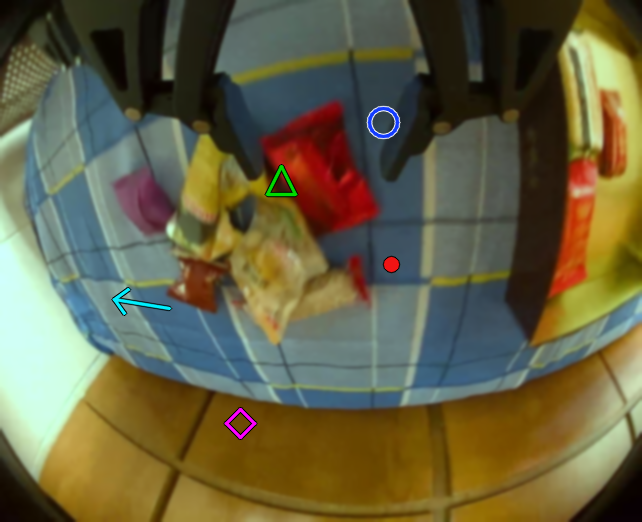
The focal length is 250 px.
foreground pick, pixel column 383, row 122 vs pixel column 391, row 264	pixel column 383, row 122
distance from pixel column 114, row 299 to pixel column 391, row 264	15.3 in
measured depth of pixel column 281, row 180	5.8 in
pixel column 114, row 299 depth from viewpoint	10.6 in
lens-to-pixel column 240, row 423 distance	12.0 in
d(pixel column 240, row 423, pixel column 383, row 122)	17.2 in
